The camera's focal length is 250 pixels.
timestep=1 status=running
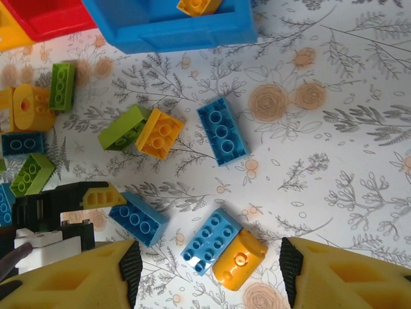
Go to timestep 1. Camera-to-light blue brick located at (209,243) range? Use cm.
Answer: 25.3 centimetres
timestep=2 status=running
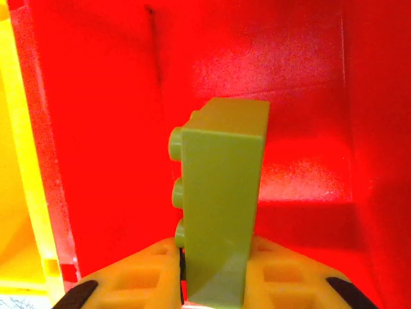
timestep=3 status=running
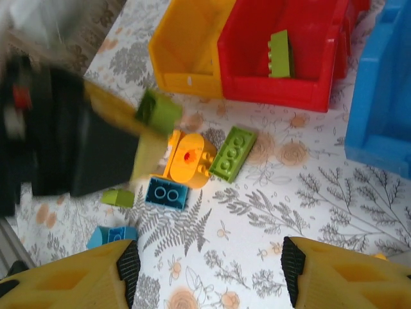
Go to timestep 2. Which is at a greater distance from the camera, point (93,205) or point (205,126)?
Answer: point (93,205)
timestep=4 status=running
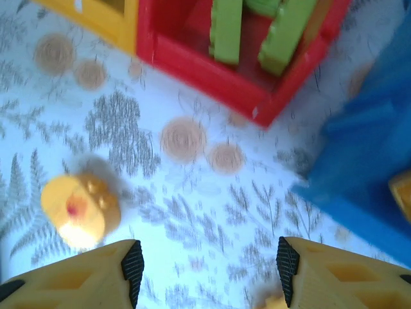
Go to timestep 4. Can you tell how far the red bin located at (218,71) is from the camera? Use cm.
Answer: 18.0 centimetres
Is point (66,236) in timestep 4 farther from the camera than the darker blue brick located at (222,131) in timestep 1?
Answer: no
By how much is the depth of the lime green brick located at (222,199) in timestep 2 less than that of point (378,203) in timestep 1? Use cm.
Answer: 15.4 centimetres
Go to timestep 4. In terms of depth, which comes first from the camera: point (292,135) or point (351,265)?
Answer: point (351,265)
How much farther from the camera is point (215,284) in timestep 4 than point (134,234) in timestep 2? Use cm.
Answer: 10.4 centimetres
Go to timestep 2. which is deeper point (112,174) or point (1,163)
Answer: point (1,163)
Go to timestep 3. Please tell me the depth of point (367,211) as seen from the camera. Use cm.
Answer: 21.4 centimetres
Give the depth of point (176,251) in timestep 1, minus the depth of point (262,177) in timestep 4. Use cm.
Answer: 6.5 centimetres
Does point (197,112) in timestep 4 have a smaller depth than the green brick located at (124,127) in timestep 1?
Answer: yes
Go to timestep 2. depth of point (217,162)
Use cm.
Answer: 6.3 centimetres
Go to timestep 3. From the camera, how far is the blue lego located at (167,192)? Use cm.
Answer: 31.1 centimetres
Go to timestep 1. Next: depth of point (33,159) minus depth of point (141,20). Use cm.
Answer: 5.2 centimetres
